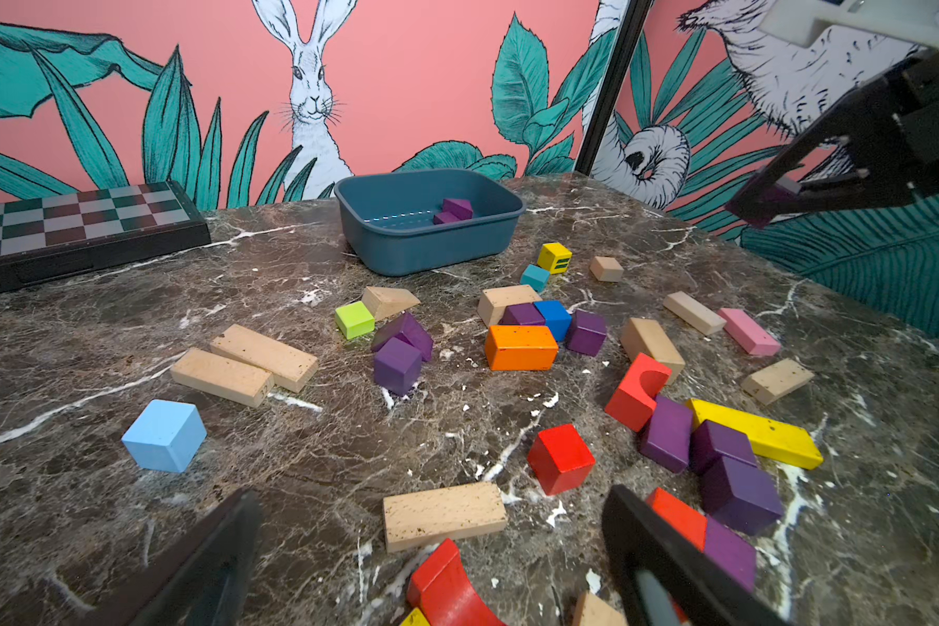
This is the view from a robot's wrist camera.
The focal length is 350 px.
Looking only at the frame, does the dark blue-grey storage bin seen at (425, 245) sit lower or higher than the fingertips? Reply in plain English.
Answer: In the frame, the dark blue-grey storage bin seen at (425, 245) appears higher than the fingertips.
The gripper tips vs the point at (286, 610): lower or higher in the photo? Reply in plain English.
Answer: In the photo, the gripper tips appear higher than the point at (286, 610).
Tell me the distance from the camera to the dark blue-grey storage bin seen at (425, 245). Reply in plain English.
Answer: It's about 41.5 cm away.
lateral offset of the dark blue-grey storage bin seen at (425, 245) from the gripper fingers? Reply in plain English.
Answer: That's 0.4 cm left.
